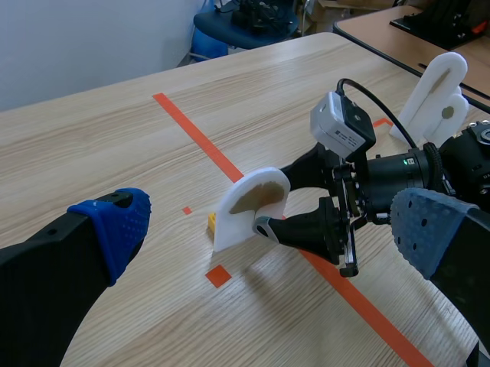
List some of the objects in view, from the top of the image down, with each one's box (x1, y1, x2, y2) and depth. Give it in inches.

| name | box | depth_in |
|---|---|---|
| blue chair | [194, 0, 299, 49] | 57.3 |
| blue plastic bag | [191, 0, 228, 62] | 68.6 |
| cardboard box | [307, 0, 332, 22] | 73.4 |
| yellow block | [208, 213, 216, 234] | 13.6 |

